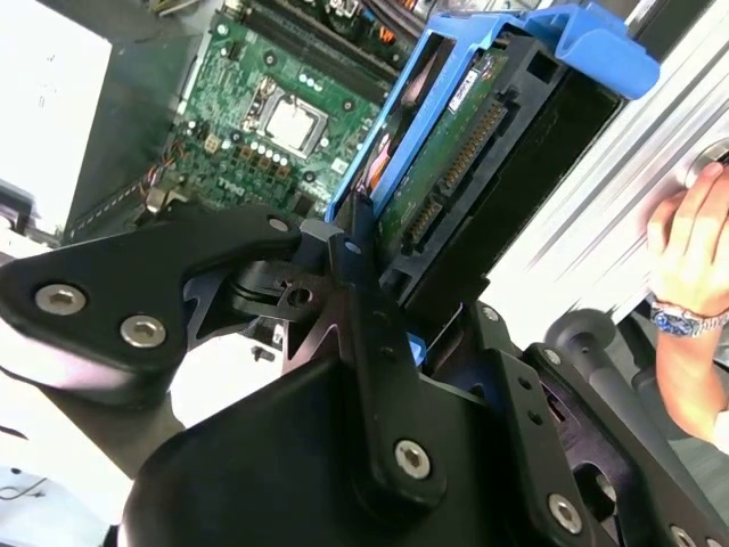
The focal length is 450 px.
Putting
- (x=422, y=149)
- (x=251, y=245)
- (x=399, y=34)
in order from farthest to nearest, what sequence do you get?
(x=399, y=34), (x=422, y=149), (x=251, y=245)

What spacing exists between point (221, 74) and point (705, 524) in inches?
16.26

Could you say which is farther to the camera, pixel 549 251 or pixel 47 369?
pixel 549 251

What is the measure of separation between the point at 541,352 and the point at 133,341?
10.0cm

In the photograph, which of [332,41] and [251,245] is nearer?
[251,245]

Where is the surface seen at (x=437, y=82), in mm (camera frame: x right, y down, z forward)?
(24, -61, 145)

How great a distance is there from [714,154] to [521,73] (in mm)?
430

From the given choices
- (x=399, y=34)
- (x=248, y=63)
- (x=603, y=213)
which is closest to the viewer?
(x=399, y=34)

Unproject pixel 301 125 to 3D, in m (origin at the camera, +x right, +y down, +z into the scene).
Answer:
(-0.055, -0.127, 0.395)

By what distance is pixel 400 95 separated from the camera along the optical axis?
0.646 ft

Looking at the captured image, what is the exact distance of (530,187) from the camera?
0.11m

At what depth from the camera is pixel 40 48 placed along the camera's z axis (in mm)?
247

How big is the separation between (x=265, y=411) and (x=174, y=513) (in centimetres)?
2.0

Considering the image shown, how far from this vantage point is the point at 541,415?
0.09m

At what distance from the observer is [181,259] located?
8.6cm

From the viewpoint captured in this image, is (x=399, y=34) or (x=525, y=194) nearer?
(x=525, y=194)

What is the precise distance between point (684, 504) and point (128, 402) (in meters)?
0.10

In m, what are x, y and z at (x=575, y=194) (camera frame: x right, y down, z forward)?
(0.212, -0.077, 0.447)

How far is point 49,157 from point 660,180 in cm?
51.3

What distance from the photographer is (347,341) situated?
8.5cm

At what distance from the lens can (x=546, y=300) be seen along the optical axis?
508 millimetres

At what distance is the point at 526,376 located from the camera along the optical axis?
3.88 inches

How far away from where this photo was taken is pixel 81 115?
0.868 feet
